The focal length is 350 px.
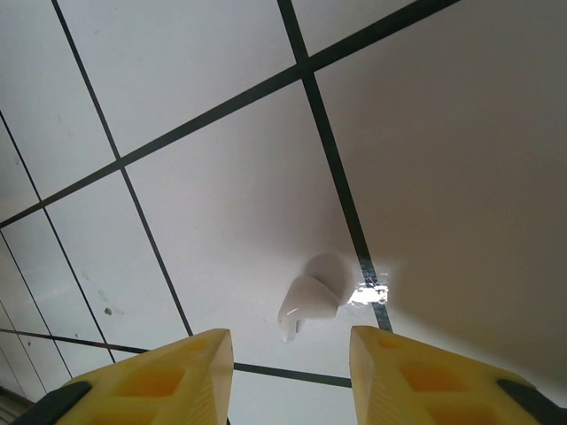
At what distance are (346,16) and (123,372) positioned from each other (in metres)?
0.091

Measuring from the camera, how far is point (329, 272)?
0.109 meters

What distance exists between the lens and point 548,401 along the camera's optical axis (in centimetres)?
5.6

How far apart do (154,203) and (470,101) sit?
122 mm

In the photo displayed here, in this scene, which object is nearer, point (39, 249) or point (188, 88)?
point (188, 88)

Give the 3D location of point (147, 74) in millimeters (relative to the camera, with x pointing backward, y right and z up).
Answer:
(-125, -49, 51)

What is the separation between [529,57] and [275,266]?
88 millimetres

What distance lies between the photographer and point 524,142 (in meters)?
0.071

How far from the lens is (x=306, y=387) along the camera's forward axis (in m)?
0.132

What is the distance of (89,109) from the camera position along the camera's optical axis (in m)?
0.152

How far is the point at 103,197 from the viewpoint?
0.170 m

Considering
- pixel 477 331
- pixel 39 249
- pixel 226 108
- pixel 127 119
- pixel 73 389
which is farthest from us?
pixel 39 249

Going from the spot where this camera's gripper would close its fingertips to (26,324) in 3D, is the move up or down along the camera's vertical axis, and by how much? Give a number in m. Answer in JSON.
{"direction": "down", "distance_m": 0.067}

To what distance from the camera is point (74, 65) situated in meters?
0.148

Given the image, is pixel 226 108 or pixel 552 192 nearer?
pixel 552 192

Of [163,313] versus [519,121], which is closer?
[519,121]

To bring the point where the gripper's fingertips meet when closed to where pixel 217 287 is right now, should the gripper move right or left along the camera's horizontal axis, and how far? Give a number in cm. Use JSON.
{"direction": "left", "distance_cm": 2.9}

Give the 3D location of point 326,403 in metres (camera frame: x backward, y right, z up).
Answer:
(-0.129, 0.016, -0.069)

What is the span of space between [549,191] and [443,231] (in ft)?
0.075

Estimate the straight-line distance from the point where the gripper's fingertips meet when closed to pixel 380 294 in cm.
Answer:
3.0

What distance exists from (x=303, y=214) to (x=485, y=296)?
0.053 metres

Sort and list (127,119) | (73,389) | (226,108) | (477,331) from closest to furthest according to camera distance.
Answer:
(73,389) → (477,331) → (226,108) → (127,119)

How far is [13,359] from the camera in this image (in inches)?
15.75

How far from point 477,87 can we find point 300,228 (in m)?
0.060

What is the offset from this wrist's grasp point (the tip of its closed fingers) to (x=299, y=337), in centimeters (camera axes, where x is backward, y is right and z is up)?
(-3.2, 0.4, -0.9)

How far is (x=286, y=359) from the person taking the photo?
13.3cm

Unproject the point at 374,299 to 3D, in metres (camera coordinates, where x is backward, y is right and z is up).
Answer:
(-0.103, 0.027, -0.025)
